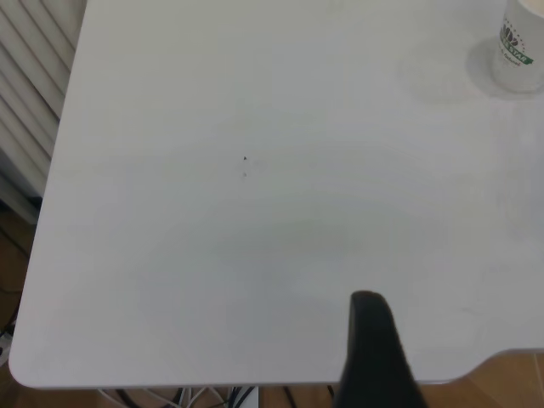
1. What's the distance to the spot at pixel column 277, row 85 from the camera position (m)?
0.591 m
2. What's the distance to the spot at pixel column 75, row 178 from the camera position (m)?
0.552 m
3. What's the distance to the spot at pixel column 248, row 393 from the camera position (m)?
1.278 m
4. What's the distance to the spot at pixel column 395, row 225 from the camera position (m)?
0.507 m
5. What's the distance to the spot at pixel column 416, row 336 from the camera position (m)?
0.459 m
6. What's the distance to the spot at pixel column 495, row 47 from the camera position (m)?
0.597 m
